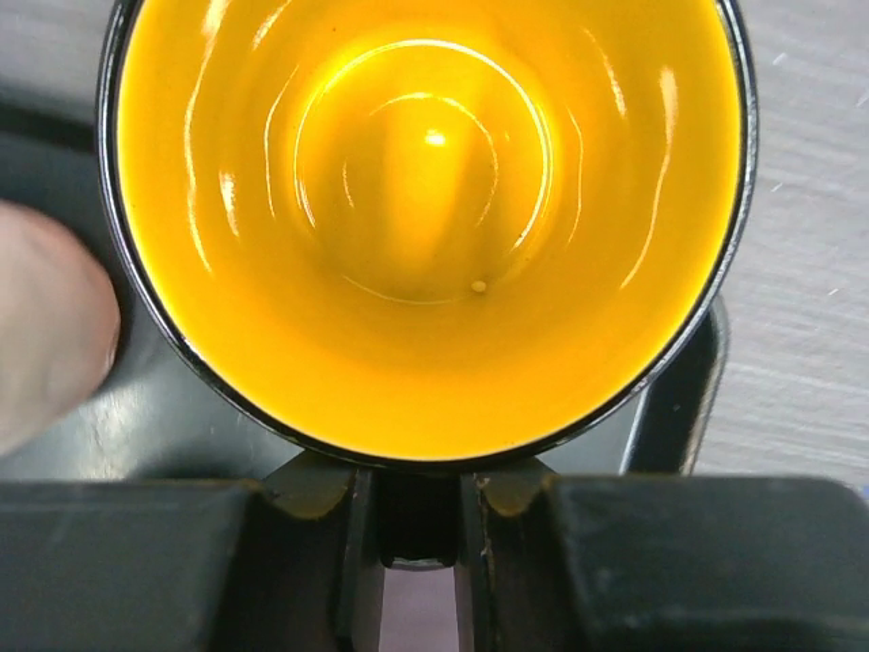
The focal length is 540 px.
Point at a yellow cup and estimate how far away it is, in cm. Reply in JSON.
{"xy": [427, 230], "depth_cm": 13.6}
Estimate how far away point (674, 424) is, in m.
0.225
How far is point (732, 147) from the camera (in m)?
0.075
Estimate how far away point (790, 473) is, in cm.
25.1
